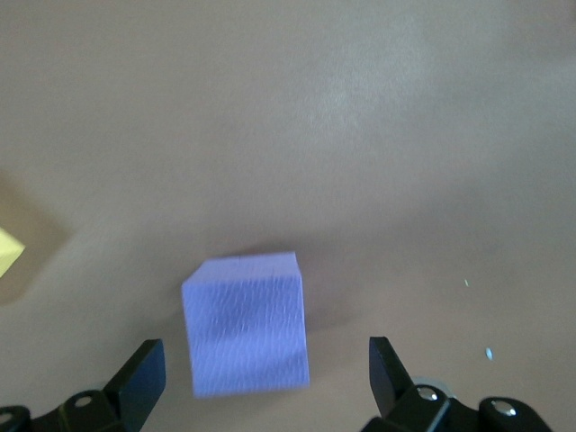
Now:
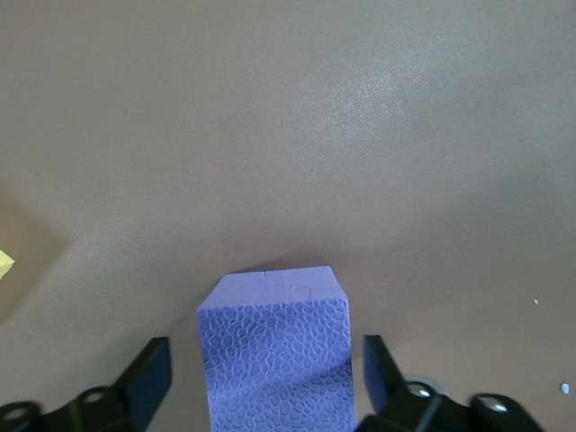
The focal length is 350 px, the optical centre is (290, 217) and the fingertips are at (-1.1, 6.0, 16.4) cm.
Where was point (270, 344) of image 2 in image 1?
[240, 314]
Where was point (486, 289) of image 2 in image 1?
[426, 273]
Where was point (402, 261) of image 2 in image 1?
[356, 249]
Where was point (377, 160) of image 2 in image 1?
[335, 164]
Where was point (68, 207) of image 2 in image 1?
[73, 201]
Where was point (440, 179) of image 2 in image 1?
[388, 181]
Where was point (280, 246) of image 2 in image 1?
[253, 235]
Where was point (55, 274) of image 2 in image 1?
[59, 259]
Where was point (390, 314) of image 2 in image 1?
[345, 293]
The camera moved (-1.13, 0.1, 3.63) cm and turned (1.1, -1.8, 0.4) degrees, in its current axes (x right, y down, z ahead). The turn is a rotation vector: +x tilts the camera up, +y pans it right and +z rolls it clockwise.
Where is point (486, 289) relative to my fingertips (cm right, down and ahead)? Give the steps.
Match in image 1: (426, 273)
Lens distortion: small
Without the rotation = (426, 273) rotated by (-1.1, 1.8, -0.4) degrees = (440, 280)
Shift in x = 440 - 486 = -46 px
Pixels from centre = 440 - 290 = 150 px
Depth = (focal length * move right - pixels from centre * move ahead) / shift = (350 * (-1.13) - 150 * 3.63) / (-46) = (-395.5 - 544.5) / (-46) = -940 / (-46) = 20.4 cm
Right of the camera ≈ 11.6 cm
Down from the camera ≈ 4.2 cm
Offset = (right, down, depth) - fingertips = (11.6, 4.2, 20.4) - (-1.1, 6.0, 16.4) = (12.7, -1.8, 4.0) cm
Is that point where the fingertips would close? no
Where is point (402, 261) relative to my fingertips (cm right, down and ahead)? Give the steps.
Match in image 1: (356, 249)
Lens distortion: small
Without the rotation = (356, 249) rotated by (-1.1, 1.8, -0.4) degrees = (368, 256)
Shift in x = 368 - 402 = -34 px
Pixels from centre = 368 - 290 = 78 px
Depth = (focal length * move right - pixels from centre * move ahead) / shift = (350 * (-1.13) - 78 * 3.63) / (-34) = (-395.5 - 283.14) / (-34) = -678.64 / (-34) = 20.0 cm
Right of the camera = (x - centre x) * depth / focal length = (402 - 290) * 20.0 / 350 = 6.4 cm
Down from the camera = (y - centre y) * depth / focal length = (261 - 217) * 20.0 / 350 = 2.5 cm
Offset = (right, down, depth) - fingertips = (6.4, 2.5, 20.0) - (-1.1, 6.0, 16.4) = (7.5, -3.5, 3.6) cm
Is that point where the fingertips would close? no
